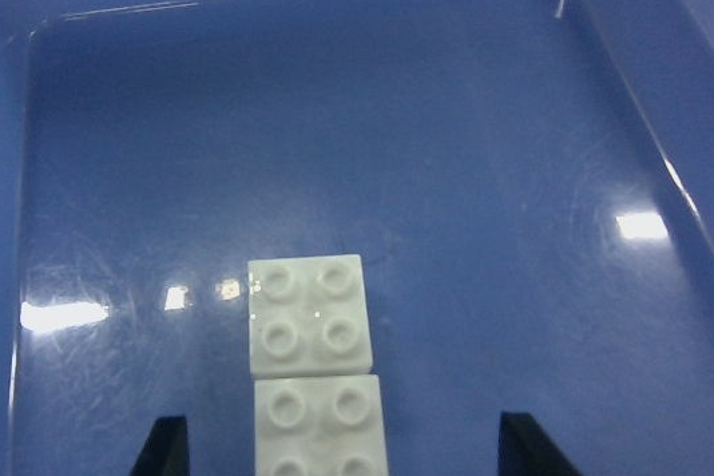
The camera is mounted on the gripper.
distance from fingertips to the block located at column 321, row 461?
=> 0.011 m.
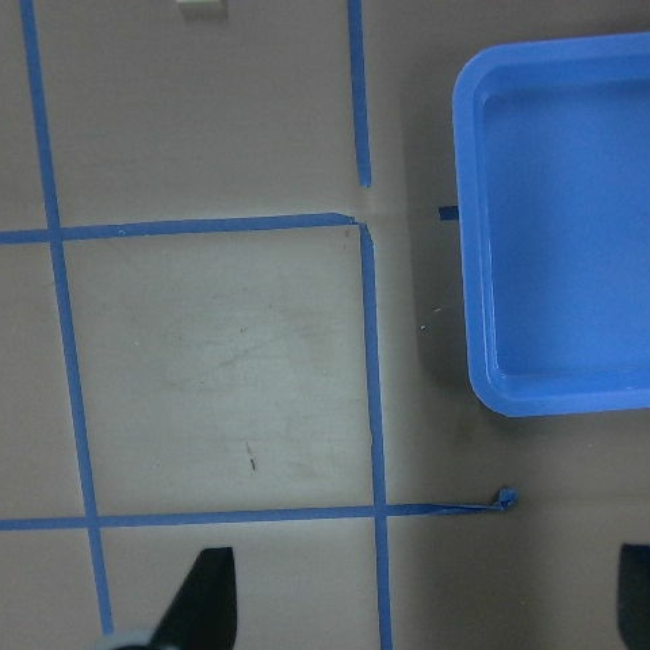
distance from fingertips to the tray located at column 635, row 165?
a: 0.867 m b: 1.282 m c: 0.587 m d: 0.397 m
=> d
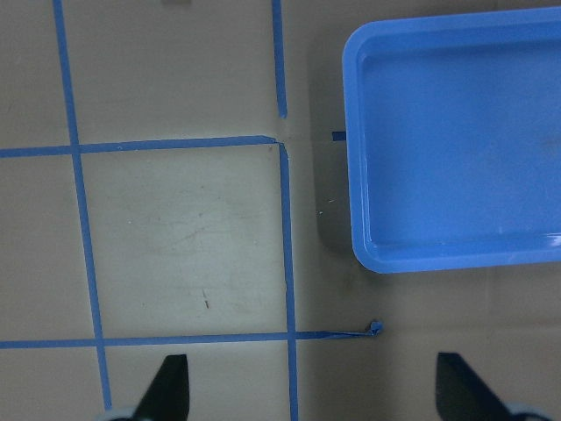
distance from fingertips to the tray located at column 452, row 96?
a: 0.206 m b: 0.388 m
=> b
